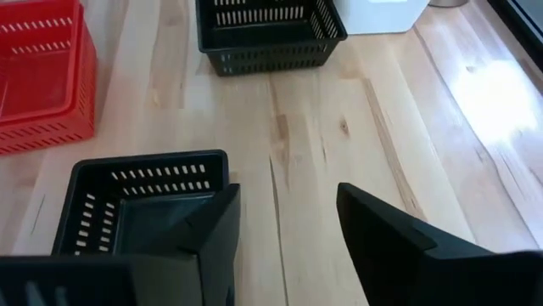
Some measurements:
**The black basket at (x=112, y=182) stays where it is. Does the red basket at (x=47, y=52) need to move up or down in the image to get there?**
down

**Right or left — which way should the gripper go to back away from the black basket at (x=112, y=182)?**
right

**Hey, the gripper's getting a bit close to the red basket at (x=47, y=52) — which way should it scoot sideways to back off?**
right

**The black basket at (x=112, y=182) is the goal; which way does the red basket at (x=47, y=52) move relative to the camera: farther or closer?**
closer

